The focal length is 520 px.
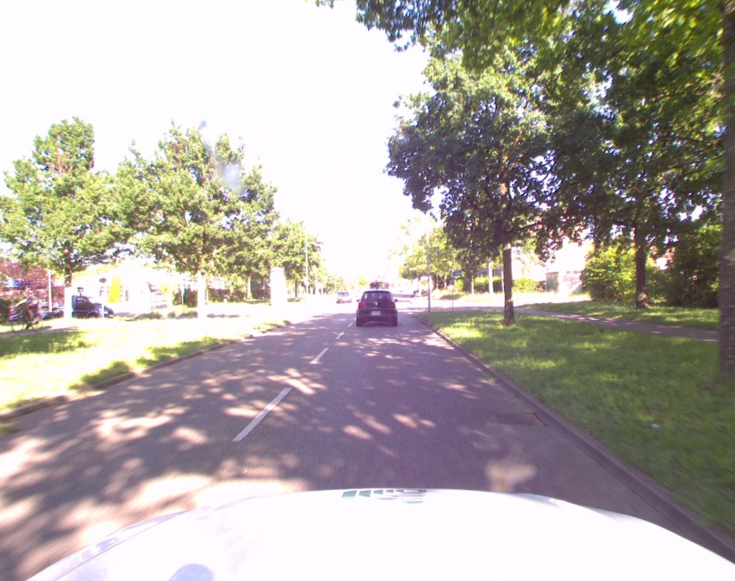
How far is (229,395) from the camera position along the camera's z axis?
8.21 m

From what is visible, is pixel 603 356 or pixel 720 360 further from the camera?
pixel 603 356

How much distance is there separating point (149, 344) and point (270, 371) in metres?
6.60

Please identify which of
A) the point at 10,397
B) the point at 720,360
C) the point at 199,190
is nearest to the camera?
the point at 720,360

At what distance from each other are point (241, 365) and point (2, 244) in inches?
1104

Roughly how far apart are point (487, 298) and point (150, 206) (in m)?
34.6

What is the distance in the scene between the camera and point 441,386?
853cm

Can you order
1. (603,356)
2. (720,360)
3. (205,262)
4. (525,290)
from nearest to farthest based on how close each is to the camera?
(720,360) → (603,356) → (205,262) → (525,290)

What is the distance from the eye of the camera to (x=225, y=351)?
15.3 meters

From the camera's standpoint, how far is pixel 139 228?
27.3 m

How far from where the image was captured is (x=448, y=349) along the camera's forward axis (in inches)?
549

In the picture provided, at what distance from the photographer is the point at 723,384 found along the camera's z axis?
6347mm

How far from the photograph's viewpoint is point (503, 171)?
55.1ft

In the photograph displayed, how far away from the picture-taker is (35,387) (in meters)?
8.78

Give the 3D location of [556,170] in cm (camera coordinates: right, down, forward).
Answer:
(654, -409, 1792)

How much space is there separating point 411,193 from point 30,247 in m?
24.3

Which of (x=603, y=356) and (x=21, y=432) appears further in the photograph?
(x=603, y=356)

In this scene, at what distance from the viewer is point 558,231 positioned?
69.1 ft

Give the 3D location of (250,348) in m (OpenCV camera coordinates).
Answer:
(-3.47, 1.71, 15.64)

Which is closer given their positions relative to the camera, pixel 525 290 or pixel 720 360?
pixel 720 360

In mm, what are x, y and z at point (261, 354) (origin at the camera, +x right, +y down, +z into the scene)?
(-2793, 1653, 13946)

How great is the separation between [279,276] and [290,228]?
7488 mm

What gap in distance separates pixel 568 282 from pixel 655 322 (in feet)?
138
